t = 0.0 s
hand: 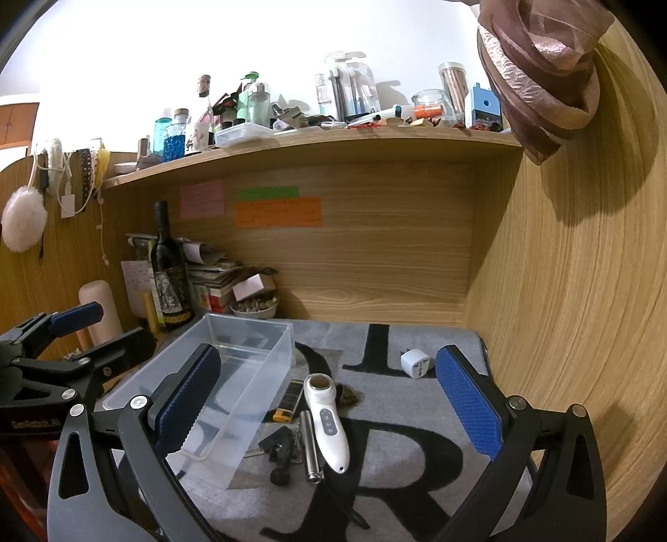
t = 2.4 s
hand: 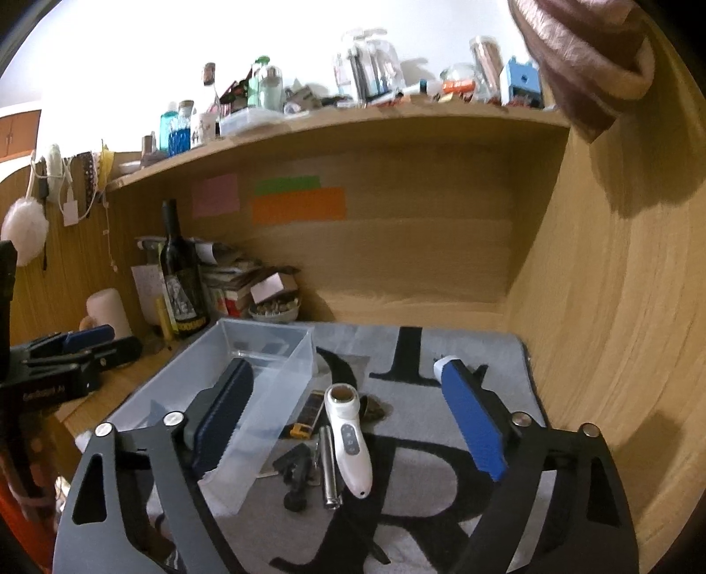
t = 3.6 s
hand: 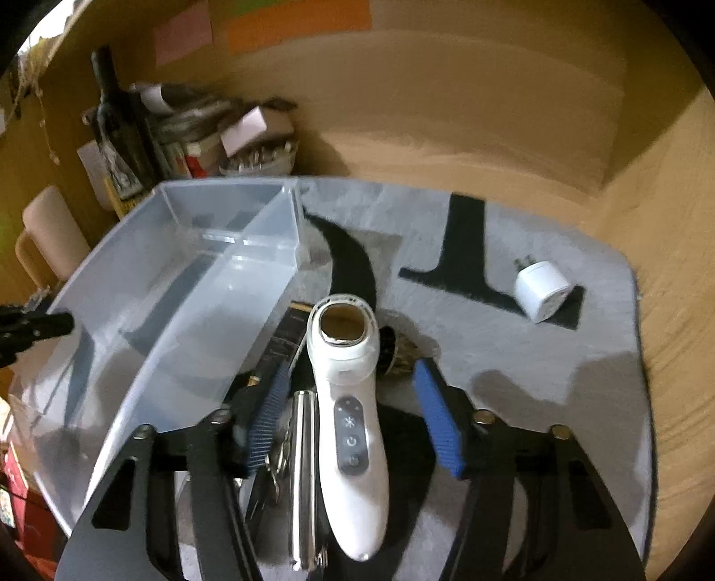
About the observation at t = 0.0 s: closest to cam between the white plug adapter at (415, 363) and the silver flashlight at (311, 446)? The silver flashlight.
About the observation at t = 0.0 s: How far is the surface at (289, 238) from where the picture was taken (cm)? 56.1 cm.
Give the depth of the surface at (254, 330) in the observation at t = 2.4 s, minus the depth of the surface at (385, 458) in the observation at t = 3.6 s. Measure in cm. 27.4 cm.
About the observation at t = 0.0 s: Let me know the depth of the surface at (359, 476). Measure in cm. 20.7 cm.
